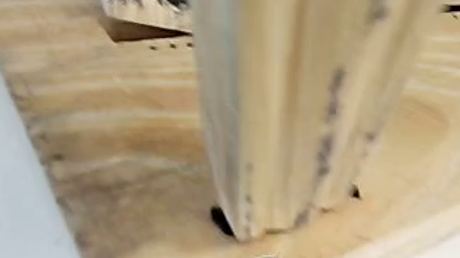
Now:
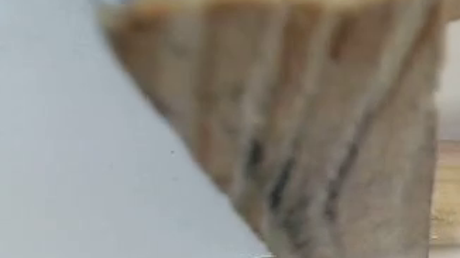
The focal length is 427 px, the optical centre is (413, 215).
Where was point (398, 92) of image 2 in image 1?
moved
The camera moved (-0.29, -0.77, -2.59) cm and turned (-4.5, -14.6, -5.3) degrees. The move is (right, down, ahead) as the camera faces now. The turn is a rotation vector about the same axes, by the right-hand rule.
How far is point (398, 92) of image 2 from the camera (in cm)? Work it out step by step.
In image 1: it moved, so can't triangulate
Depth ≈ 5.4 cm
